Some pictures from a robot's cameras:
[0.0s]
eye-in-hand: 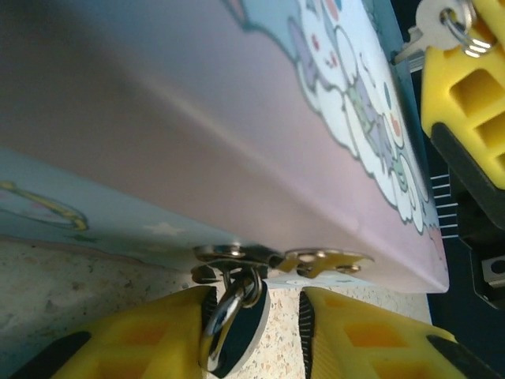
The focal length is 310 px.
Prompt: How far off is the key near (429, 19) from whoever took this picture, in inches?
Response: From the viewpoint of this photo, the key near (429, 19) is 3.1 inches away.

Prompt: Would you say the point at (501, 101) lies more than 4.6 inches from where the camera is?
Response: No

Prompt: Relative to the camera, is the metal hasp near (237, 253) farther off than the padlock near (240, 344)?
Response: No

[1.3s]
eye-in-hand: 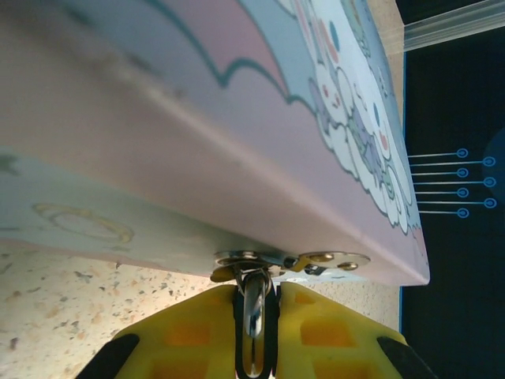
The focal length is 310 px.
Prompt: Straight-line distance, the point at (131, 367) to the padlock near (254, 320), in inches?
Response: The estimated distance from the padlock near (254, 320) to the point at (131, 367) is 1.1 inches.

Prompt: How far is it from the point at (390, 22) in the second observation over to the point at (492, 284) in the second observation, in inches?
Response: A straight line from the point at (390, 22) in the second observation to the point at (492, 284) in the second observation would be 18.4 inches long.

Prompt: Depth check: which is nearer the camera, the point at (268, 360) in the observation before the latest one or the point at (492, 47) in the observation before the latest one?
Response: Of the point at (268, 360) in the observation before the latest one and the point at (492, 47) in the observation before the latest one, nearest the camera position is the point at (492, 47) in the observation before the latest one.

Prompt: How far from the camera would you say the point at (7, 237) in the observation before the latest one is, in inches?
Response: Looking through the camera, the point at (7, 237) in the observation before the latest one is about 2.7 inches away.

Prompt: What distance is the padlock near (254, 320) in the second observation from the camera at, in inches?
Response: The range from the camera to the padlock near (254, 320) in the second observation is 2.7 inches.

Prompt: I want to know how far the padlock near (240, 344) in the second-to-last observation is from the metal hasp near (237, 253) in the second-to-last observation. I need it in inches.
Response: The distance from the padlock near (240, 344) in the second-to-last observation to the metal hasp near (237, 253) in the second-to-last observation is 1.8 inches.

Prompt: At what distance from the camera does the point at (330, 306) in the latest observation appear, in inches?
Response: The point at (330, 306) in the latest observation has a depth from the camera of 2.9 inches.

